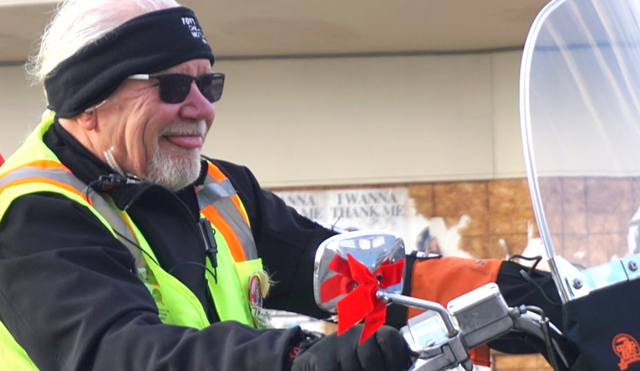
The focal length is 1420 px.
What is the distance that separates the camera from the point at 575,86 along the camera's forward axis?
220 centimetres

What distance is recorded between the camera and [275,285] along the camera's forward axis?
9.95 ft

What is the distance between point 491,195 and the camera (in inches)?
394

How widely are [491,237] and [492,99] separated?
981mm

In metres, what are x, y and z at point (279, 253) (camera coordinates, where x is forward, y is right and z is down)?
(3.05, -0.09, 0.15)

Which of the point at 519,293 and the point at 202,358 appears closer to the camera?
the point at 202,358

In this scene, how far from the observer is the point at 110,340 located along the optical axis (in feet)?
7.03

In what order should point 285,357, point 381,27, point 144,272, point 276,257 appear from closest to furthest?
point 285,357
point 144,272
point 276,257
point 381,27

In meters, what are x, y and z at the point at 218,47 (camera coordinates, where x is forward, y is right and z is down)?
(10.27, -0.74, -1.00)

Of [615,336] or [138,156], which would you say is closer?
[615,336]

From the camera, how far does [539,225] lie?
2031 mm

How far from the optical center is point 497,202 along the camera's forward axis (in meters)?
9.97

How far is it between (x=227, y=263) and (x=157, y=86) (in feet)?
1.18

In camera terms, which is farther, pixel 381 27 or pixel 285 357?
pixel 381 27

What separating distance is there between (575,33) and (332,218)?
8109 mm

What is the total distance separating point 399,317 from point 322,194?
7.68 meters

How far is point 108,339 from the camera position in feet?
7.04

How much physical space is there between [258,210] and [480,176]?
23.3 ft

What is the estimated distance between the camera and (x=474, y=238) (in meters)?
10.00

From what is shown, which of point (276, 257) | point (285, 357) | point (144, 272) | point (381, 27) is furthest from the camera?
point (381, 27)

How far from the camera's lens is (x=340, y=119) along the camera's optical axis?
10.3 m

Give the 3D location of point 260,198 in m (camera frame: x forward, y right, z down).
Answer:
(3.08, -0.13, 0.03)

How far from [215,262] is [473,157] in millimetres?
7534
